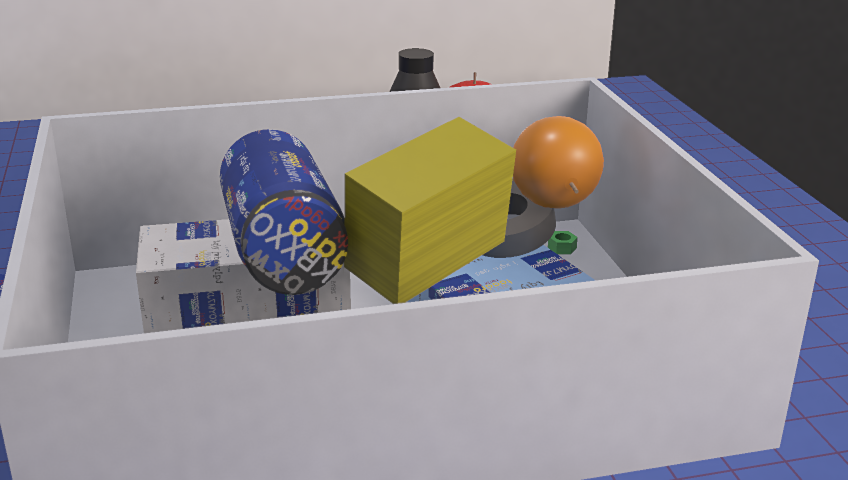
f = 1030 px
Distance (the nut near [563, 242], the block near [427, 208]) = 0.268 m
camera depth of the nut near [563, 242] = 0.774 m
measured depth of pixel [675, 150] = 0.656 m
line length pixel [717, 169] to the jar near [282, 213] = 0.526 m
